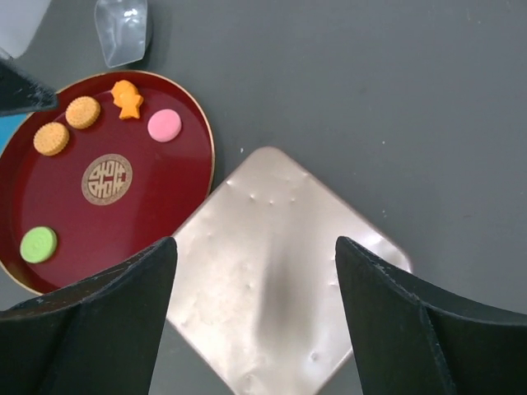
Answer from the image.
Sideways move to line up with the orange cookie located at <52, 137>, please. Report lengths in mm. left: 282
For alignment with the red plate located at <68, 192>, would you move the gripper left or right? left
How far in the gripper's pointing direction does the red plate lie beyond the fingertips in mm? 194
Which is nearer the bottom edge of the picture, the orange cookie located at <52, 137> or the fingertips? the fingertips
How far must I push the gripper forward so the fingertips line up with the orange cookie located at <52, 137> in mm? 264
